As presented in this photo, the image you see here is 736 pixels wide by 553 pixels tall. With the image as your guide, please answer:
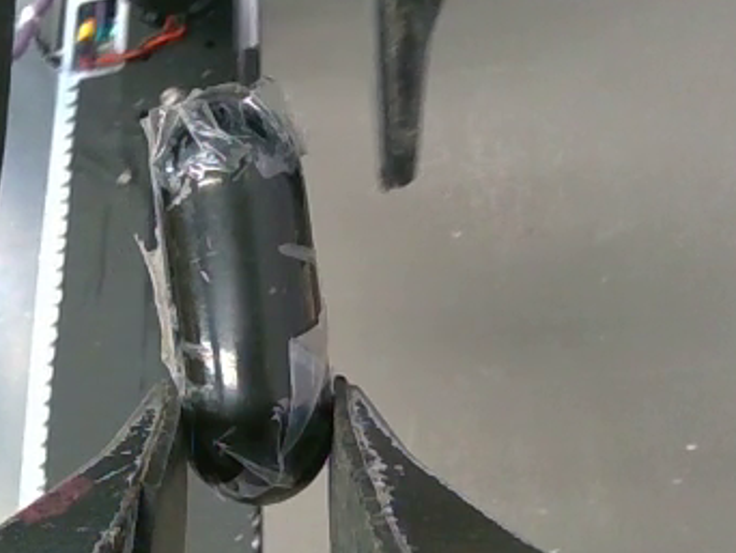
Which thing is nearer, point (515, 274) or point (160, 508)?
point (160, 508)

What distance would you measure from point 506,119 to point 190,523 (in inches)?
10.09

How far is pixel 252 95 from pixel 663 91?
34.5cm

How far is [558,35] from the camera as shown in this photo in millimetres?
449

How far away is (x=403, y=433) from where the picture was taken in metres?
0.40

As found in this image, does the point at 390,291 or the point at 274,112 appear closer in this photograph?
the point at 274,112

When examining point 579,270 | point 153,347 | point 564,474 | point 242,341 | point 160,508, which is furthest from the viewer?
point 153,347

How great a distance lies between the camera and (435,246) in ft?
1.39

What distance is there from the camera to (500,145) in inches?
17.13

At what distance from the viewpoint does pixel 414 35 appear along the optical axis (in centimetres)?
12.9

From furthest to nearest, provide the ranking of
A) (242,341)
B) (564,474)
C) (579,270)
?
(579,270) → (564,474) → (242,341)

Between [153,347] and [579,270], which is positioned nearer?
[579,270]

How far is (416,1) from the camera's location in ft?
0.42

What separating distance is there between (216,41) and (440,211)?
0.17 m

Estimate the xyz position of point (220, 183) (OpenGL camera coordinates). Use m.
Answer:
(-0.021, 0.013, -0.120)

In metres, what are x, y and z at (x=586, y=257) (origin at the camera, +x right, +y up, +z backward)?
(0.101, 0.009, -0.406)

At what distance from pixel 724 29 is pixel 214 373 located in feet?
1.29

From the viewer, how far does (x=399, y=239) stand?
429 mm

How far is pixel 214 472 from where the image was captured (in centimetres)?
12.4

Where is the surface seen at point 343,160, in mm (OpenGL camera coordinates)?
(-14, 62, -452)

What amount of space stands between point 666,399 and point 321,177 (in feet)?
0.66

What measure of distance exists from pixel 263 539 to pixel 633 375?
0.603 feet

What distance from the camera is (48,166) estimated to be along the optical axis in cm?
48.7
